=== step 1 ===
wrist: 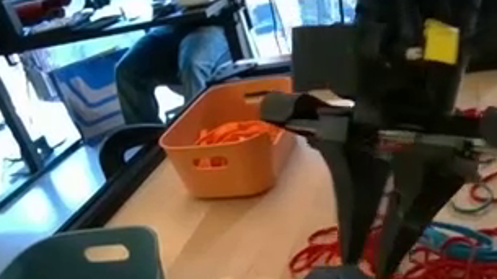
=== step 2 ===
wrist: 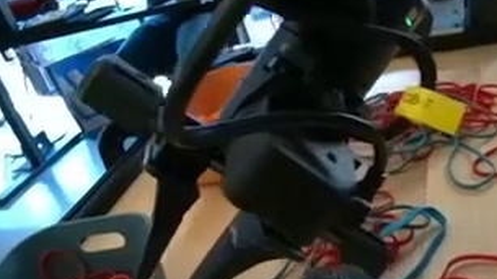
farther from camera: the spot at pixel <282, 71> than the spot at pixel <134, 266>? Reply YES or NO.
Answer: NO
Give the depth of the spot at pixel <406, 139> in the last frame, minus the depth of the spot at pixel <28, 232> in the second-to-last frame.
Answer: -1.87 m
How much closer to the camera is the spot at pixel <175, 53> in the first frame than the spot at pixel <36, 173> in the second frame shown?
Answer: 0.62 m
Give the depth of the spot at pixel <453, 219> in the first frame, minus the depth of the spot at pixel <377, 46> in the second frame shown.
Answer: 0.12 m
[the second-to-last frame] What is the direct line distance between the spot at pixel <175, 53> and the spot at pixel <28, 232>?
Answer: 1.00 m
